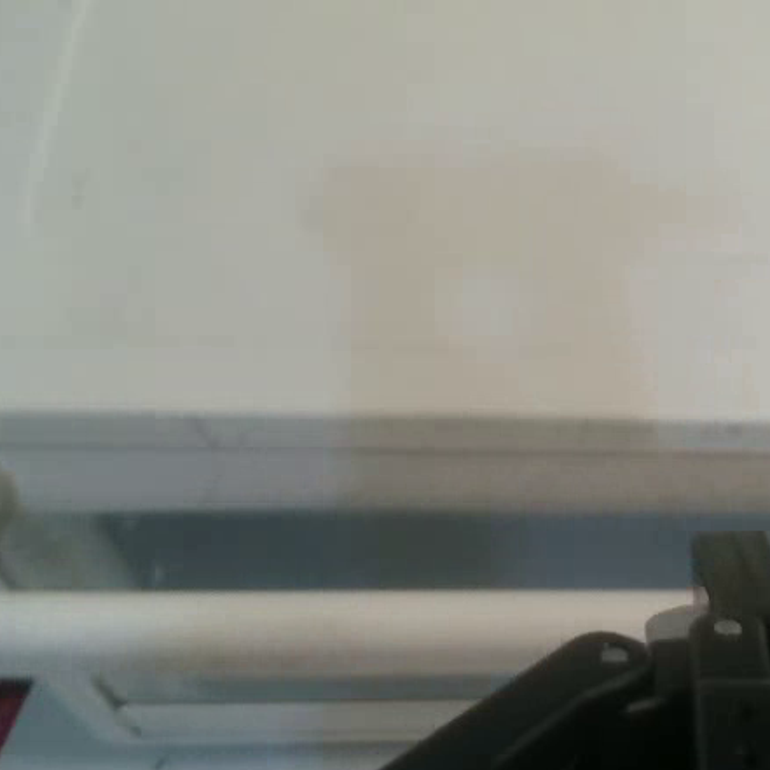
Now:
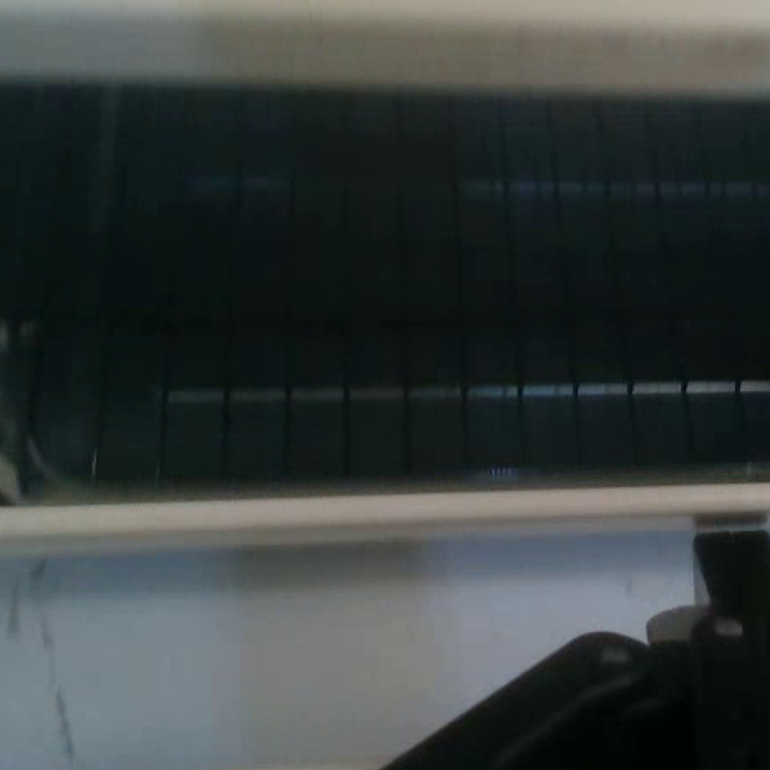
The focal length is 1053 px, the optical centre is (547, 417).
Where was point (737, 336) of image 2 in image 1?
hidden
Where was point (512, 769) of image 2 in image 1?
on the gripper
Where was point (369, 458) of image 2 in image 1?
hidden
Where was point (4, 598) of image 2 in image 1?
out of view
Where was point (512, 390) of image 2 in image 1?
hidden
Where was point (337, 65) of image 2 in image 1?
[466, 443]
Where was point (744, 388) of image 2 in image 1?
hidden
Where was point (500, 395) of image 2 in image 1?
hidden
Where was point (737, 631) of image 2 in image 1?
on the gripper
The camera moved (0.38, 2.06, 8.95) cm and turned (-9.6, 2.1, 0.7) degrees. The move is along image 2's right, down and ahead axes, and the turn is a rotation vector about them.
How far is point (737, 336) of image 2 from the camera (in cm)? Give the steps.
Match in image 1: hidden, so can't triangulate
Depth ≈ 48.6 cm
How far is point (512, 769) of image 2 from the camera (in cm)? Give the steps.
Match in image 1: it moves with the camera, so can't triangulate
Depth ≈ 11.3 cm
